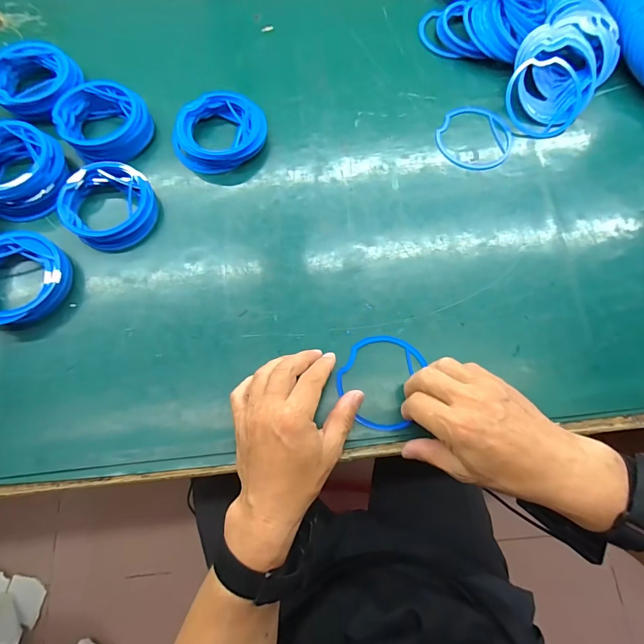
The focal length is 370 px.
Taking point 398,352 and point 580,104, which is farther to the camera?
point 580,104

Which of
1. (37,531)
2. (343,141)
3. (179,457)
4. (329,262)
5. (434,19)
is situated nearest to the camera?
(179,457)

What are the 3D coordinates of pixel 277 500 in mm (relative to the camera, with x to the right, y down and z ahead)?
(-35, 140, 289)

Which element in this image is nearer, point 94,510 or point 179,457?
point 179,457

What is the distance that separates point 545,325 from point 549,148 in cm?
23.6

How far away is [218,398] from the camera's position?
0.370m

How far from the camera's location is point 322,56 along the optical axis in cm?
51.3

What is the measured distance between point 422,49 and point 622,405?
0.506m

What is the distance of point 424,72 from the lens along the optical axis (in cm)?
51.1

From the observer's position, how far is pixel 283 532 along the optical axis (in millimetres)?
291

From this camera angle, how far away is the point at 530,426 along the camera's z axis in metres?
0.285

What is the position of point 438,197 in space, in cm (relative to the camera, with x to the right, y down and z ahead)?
(13.8, -14.6, 44.4)

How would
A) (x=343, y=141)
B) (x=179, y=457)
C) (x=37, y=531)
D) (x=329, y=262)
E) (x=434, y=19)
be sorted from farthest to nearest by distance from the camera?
(x=37, y=531) → (x=434, y=19) → (x=343, y=141) → (x=329, y=262) → (x=179, y=457)

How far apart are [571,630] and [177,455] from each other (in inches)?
51.78

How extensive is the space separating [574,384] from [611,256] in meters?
0.166

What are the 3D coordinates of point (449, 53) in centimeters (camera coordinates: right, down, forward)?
(17.1, -35.9, 51.2)

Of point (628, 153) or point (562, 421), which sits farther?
point (628, 153)

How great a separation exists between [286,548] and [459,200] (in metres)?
0.404

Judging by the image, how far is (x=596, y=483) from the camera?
260 mm

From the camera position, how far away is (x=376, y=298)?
0.405 metres

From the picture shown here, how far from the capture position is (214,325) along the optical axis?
1.293 ft

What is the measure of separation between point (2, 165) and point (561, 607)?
62.69 inches

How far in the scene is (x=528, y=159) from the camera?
0.466 meters
